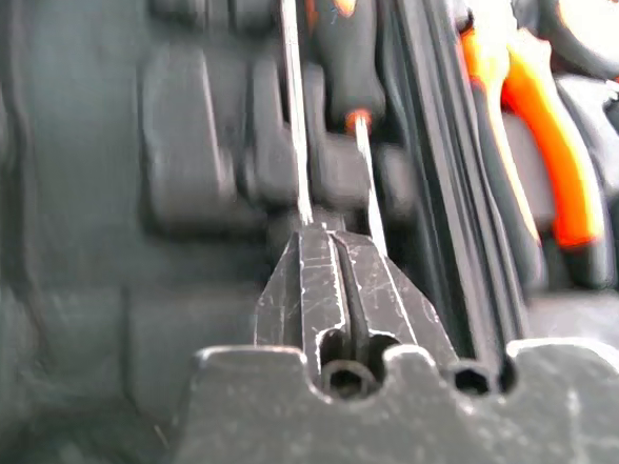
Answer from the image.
Which has more distance from the camera: the thin metal shaft at (295, 116) or the surface at (417, 296)?
=> thin metal shaft at (295, 116)
What's the depth of the surface at (204, 261) in this frame, in centimetres? Digits only.
=> 11.9
Which one's nearer, the surface at (447, 64) or the surface at (137, 208)?
=> surface at (137, 208)
Which sits closer to the camera, the surface at (574, 181) or the surface at (465, 239), in this frame?
=> surface at (465, 239)
Depth of the surface at (258, 228) from the viewer, in centimetres? Digits only.
=> 12.3
In three-dimensional space, how far apart are the thin metal shaft at (295, 116) and the surface at (465, 239), in centimetres? Digits only.
=> 6.6
